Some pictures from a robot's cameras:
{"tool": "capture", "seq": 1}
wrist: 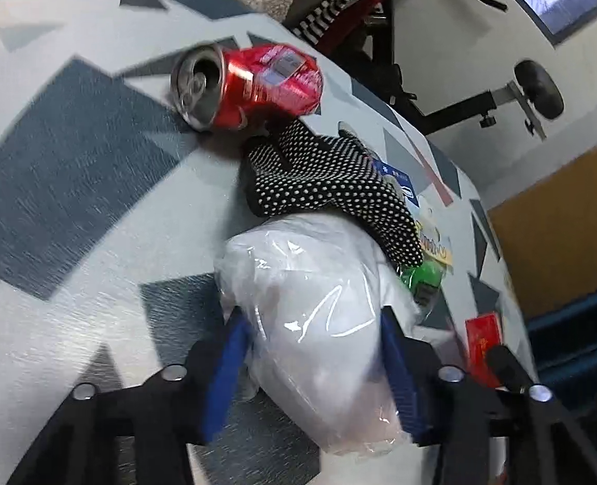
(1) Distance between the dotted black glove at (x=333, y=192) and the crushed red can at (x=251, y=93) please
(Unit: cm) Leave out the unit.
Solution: 7.5
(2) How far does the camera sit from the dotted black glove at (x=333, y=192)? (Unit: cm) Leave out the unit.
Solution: 14.6
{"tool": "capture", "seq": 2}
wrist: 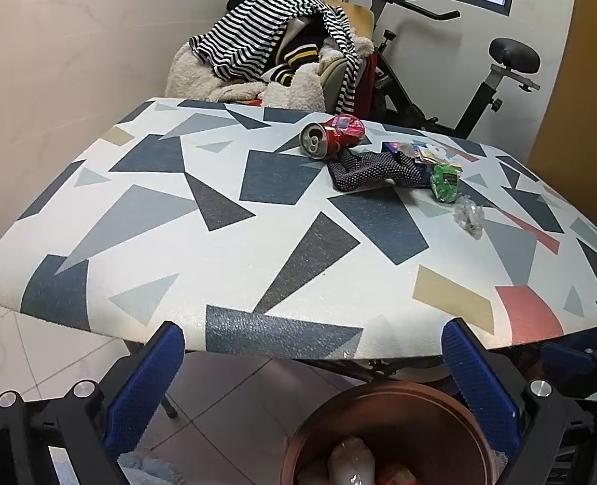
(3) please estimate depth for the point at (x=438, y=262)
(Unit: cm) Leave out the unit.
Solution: 30.9
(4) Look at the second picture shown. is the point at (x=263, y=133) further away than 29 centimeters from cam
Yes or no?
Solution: yes
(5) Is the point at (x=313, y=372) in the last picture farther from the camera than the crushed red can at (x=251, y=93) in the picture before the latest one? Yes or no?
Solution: yes
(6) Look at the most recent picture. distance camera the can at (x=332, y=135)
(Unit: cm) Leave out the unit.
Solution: 43.0
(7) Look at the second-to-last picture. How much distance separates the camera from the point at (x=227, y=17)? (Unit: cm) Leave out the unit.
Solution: 28.4
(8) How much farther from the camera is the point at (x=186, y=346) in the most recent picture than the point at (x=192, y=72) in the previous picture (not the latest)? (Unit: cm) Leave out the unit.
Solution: 4.9
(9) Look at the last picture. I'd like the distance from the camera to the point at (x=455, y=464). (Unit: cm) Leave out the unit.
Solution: 32.5
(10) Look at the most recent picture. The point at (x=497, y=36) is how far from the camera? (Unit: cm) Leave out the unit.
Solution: 96.7
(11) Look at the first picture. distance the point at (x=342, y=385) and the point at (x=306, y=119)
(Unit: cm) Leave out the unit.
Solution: 24.0
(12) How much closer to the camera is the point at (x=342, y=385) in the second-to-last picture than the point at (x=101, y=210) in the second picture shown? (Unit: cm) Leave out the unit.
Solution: 19.9
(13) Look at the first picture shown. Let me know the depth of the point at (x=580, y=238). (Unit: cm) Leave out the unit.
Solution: 49.3
